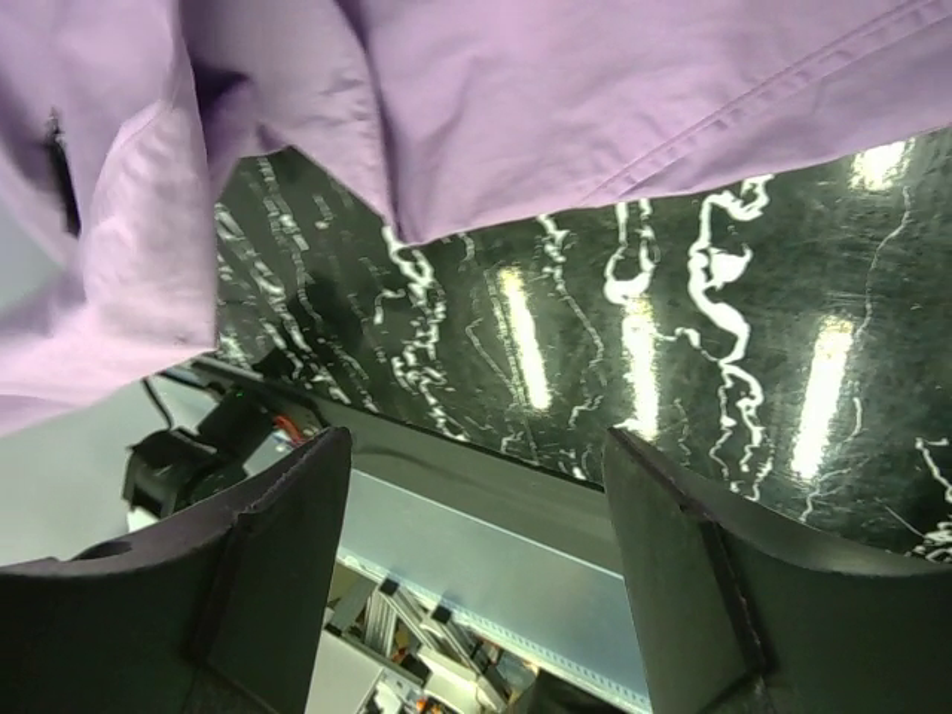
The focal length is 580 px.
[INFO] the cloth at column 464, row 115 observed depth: 23.5 cm
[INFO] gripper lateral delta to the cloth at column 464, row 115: Left by 0.5 cm
